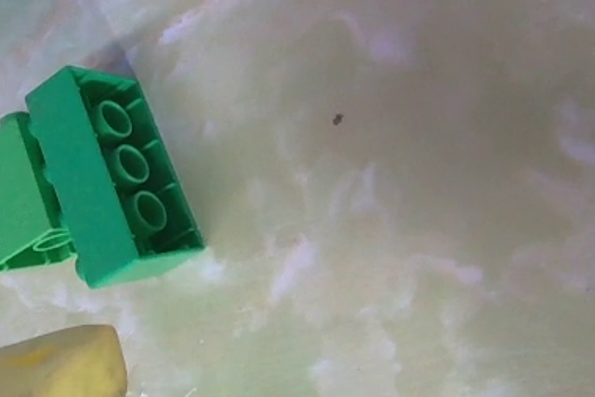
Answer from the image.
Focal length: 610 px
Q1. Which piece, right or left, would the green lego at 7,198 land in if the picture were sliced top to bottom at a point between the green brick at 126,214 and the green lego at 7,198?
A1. left

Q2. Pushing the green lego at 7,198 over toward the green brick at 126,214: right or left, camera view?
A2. right

